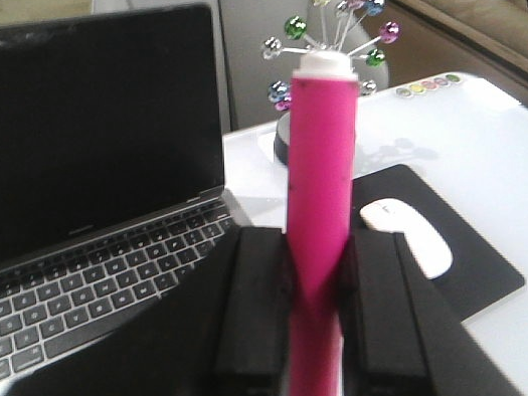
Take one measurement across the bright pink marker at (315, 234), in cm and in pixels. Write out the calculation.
True size ≈ 1.4 cm
Endpoints: (287, 234), (348, 235)
Size in the image = sqrt((348 - 287)^2 + (235 - 234)^2) = 61 px
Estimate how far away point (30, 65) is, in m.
0.394
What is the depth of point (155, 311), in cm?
7.9
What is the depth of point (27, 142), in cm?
41.9
